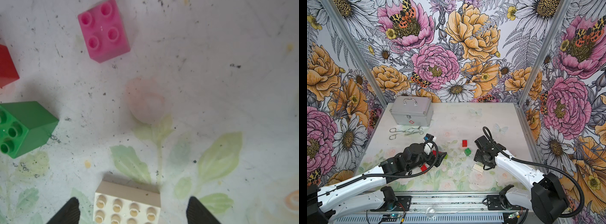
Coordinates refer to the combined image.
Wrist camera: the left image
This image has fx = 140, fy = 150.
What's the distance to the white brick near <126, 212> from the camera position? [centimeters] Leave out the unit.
13.3

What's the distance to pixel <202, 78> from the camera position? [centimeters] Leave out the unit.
13.2

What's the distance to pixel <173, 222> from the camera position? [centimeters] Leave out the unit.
15.3

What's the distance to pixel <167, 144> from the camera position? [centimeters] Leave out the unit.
14.1

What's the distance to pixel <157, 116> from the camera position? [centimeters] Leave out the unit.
13.8

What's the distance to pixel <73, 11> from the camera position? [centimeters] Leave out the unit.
12.7

